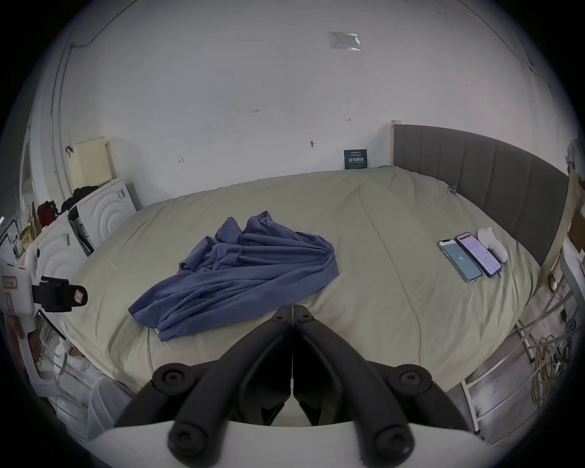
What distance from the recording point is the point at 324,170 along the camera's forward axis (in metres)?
1.167

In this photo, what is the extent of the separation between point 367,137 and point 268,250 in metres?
1.146

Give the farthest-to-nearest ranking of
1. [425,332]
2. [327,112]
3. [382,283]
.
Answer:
[327,112] → [382,283] → [425,332]

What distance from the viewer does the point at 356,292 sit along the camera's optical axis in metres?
0.293

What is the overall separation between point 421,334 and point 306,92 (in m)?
1.282

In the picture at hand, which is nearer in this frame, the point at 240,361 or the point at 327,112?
the point at 240,361

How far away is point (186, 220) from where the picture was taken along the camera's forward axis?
67.5 cm

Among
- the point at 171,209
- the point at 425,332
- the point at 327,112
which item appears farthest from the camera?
the point at 327,112

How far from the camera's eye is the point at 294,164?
1139 mm

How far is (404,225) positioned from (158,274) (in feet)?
2.365

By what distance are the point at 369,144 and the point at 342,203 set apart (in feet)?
2.651

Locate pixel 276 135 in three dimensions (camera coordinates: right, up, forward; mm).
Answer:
(-110, 659, 1030)

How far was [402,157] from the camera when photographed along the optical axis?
88.6 centimetres

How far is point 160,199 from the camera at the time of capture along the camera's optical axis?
121.5cm

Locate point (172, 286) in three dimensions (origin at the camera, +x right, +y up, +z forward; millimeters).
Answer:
(-269, -118, 316)

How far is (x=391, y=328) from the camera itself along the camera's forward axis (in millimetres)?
221

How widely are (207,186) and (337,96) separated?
1144mm

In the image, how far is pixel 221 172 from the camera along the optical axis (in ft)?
3.747

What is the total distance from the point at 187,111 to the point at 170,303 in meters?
1.284

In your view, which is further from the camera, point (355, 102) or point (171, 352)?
point (355, 102)

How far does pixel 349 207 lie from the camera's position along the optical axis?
56.0 centimetres

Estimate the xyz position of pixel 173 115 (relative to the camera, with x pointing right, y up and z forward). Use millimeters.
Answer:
(-878, 874, 876)

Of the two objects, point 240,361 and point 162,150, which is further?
point 162,150
